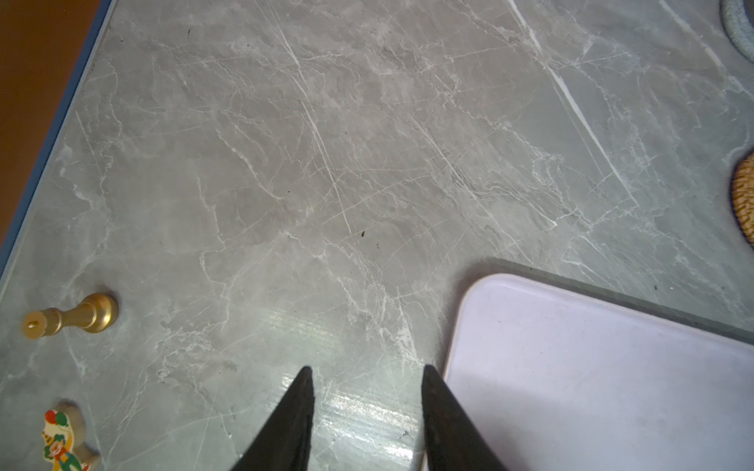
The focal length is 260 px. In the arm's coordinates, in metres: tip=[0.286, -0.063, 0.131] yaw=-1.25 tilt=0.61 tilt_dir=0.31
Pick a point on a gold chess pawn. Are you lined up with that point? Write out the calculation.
Gold chess pawn: pixel (74, 316)
Where the gripper would land if lowered vertically: (369, 320)
Gap right in the picture ≈ -0.219 m
Gap up in the picture ≈ 0.007 m
Picture right, in the arm's axes = (cos(yaw), sin(yaw)) = (cos(-1.25), sin(-1.25)) = (0.315, -0.949)
Picture up, in the arm's axes = (-sin(yaw), cos(yaw)) = (0.949, 0.315)
Move = gap right · picture right + gap up · picture up = -0.219 · (0.315, -0.949) + 0.007 · (0.949, 0.315) = (-0.062, 0.210) m
Goal = tip + move = (0.286, -0.063) + (-0.062, 0.210) = (0.224, 0.147) m
Distance to move = √((-0.062)² + 0.210²) = 0.219 m
Lined up (within 0.02 m)? 0.219 ≥ 0.02, so no
